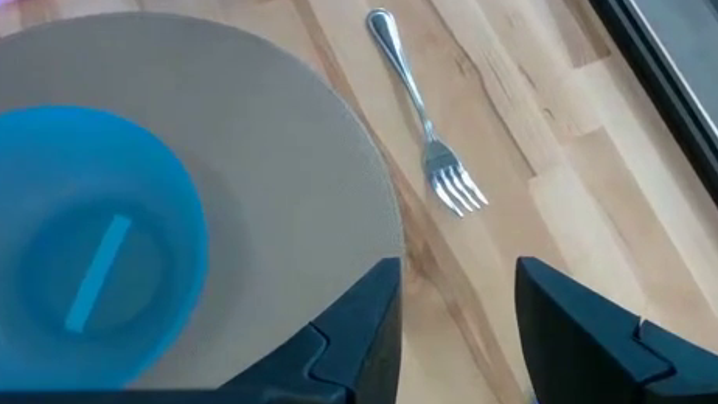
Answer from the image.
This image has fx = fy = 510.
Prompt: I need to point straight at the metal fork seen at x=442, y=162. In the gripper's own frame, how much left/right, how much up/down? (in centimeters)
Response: right by 0.5 centimeters, then down by 5.4 centimeters

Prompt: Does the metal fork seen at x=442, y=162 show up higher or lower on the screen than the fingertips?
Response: higher

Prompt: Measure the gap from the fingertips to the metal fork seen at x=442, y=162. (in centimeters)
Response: approx. 27.8 centimeters

